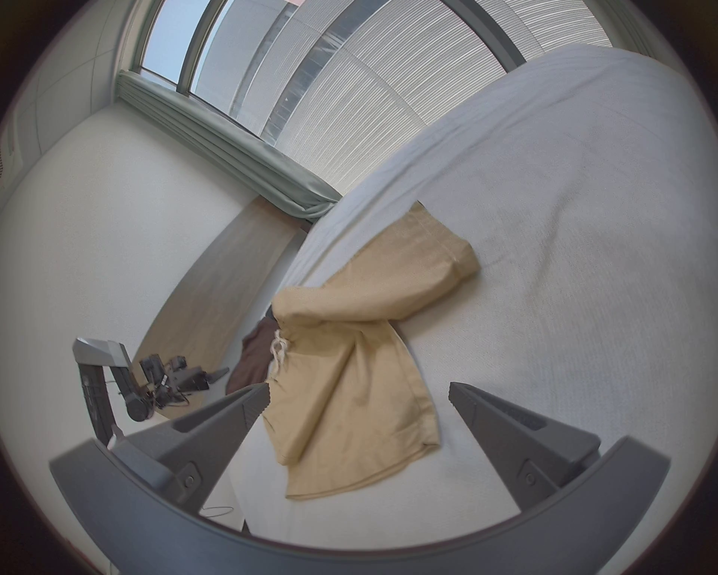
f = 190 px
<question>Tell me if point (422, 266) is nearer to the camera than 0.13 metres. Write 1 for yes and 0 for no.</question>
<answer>0</answer>
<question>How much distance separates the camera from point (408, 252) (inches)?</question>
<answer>About 11.0 inches.</answer>
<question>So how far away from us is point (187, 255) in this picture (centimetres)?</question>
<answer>Its depth is about 86.1 centimetres.</answer>
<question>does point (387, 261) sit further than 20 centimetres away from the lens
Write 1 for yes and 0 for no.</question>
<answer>1</answer>
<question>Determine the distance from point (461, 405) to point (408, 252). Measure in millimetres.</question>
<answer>~231 millimetres</answer>
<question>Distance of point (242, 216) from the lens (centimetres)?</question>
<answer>That's 111.5 centimetres.</answer>
